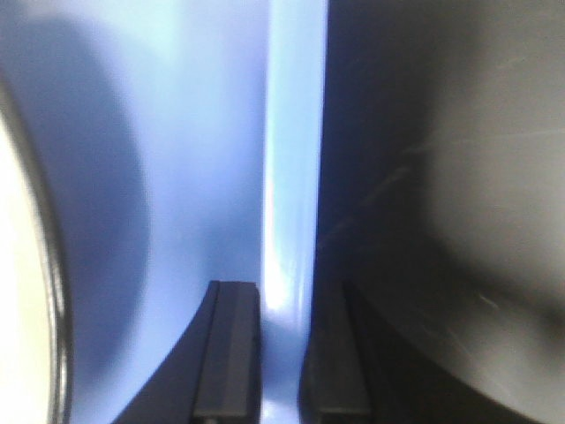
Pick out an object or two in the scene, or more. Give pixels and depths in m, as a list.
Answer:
- disk [22, 283]: 0.135 m

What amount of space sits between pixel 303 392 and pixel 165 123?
0.310 feet

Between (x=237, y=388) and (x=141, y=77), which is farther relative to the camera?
(x=141, y=77)

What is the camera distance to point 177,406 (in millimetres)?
68

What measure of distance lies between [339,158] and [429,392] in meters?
0.083

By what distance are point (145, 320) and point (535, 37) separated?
0.479 feet

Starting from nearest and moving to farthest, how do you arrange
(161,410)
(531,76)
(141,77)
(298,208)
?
(161,410) → (298,208) → (531,76) → (141,77)

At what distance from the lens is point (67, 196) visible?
0.149m

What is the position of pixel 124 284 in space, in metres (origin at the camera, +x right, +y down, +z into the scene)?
(-0.053, 0.029, 0.149)

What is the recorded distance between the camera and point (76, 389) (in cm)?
14.7

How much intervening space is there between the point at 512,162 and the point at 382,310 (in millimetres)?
59

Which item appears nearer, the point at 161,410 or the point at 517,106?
the point at 161,410

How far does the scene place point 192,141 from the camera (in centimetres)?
14.3

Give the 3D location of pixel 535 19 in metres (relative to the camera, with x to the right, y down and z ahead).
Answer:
(0.069, -0.049, 0.121)

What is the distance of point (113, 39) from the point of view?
5.67 inches

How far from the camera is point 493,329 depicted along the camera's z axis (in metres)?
0.134

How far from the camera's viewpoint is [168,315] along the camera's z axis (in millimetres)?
148

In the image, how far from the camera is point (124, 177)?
14.7 centimetres
